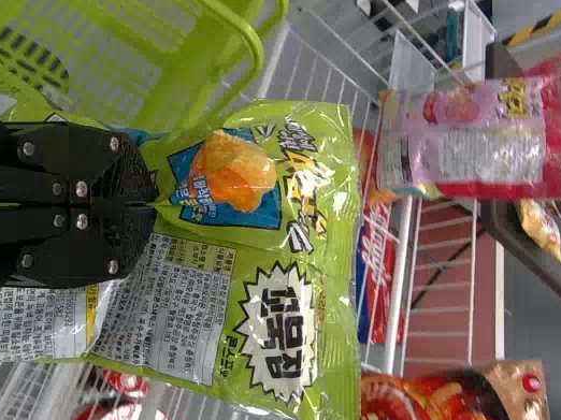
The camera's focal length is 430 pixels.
How much distance separates the camera from pixel (501, 112)?
A) 0.151m B) 0.726m C) 0.255m D) 0.430m
D
please estimate depth for pixel (394, 402)
A) 0.054m B) 0.179m C) 0.098m D) 0.326m
D
Along the viewing direction, how far away is pixel (516, 44)?
A) 2.906m B) 5.903m C) 2.039m D) 4.142m
C
Which is further into the scene, pixel (472, 376) or pixel (547, 76)?
A) pixel (472, 376) B) pixel (547, 76)
B
Range to pixel (538, 257)?
A) 2.246m B) 1.164m C) 8.360m D) 4.333m
B
Could you estimate how far pixel (491, 188) is from the camera?
A) 0.834m B) 0.424m C) 3.228m D) 1.640m
B
